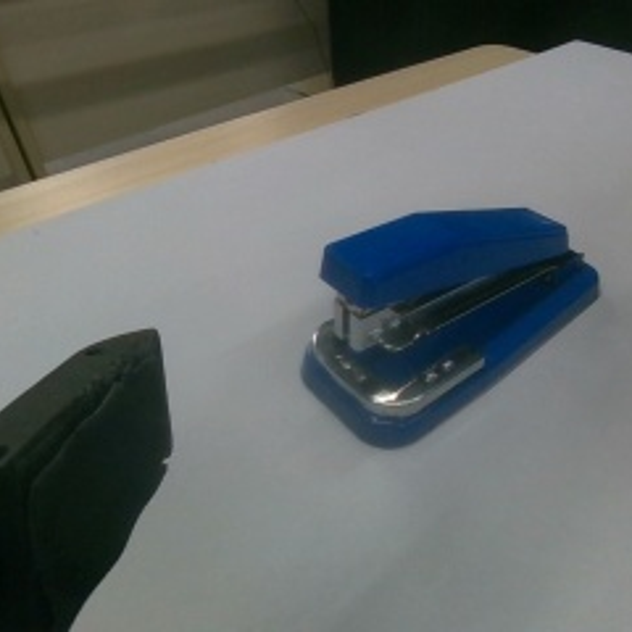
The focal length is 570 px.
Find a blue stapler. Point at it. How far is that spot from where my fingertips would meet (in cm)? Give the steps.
Where the fingertips would meet: pixel (415, 354), depth ≈ 11.4 cm
Blue stapler: pixel (462, 283), depth ≈ 20.0 cm
Forward = object depth − fingertip depth = 20.0 − 11.4 = 8.6 cm
Right of the fingertips ≈ 2.4 cm
Down from the fingertips ≈ -1.9 cm
Distance = √(forward² + right² + down²) = √(8.6² + 2.4² + (-1.9)²) = 9.1 cm
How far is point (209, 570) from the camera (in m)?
0.162
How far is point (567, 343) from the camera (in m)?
0.233
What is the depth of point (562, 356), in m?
0.226
